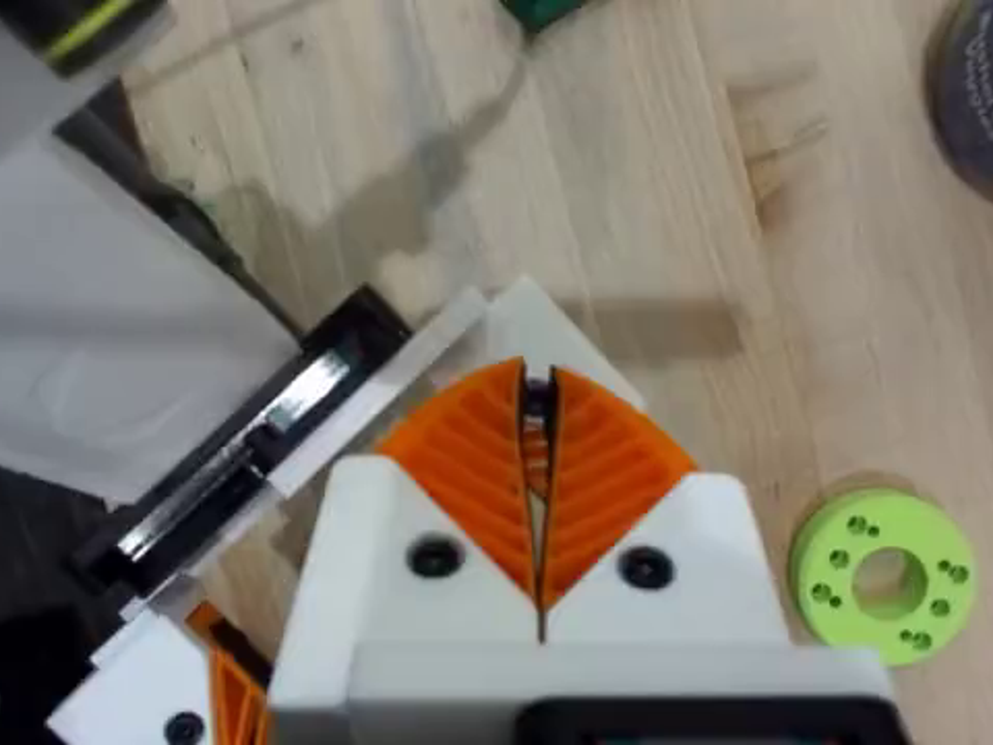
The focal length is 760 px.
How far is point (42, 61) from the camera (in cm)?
10.4
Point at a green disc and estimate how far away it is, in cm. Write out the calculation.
Location: (903, 617)
Opposite edges: (796, 545), (970, 603)
Size in pixels = √((970 − 796)² + (603 − 545)²) = 183 px
Physical size ≈ 9.0 cm
Distance = focal length × physical size / size in pixels = 760 × 9.0 / 183 = 37.4 cm
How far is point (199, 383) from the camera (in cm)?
16.9
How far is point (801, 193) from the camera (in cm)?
38.2
